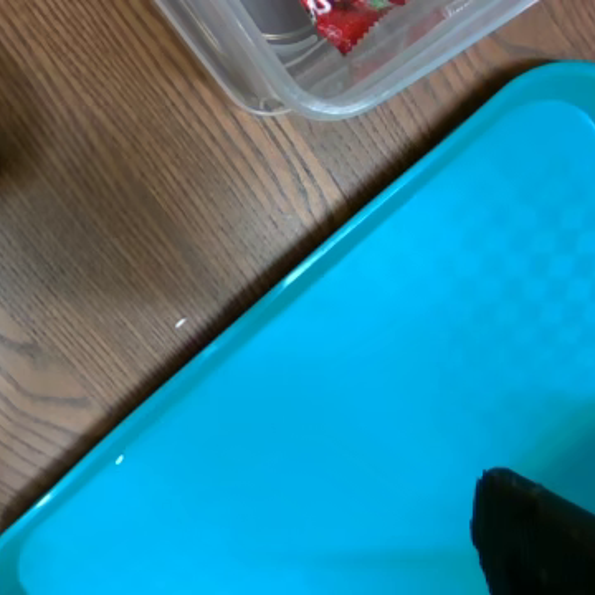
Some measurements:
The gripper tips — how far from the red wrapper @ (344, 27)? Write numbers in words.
Seven inches
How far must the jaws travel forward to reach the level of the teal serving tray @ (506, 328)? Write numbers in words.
Seven inches
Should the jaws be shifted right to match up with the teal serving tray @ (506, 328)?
Yep
